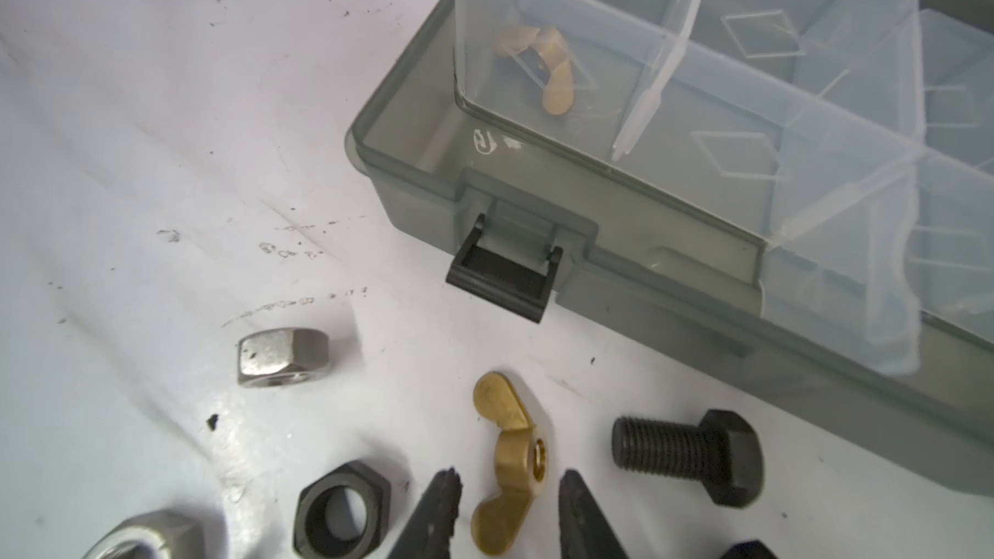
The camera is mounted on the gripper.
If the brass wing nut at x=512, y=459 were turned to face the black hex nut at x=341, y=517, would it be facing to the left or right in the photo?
left
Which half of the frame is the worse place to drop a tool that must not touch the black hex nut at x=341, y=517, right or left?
left
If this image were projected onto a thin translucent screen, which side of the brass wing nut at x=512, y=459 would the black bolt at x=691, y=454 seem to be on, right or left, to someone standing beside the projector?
right
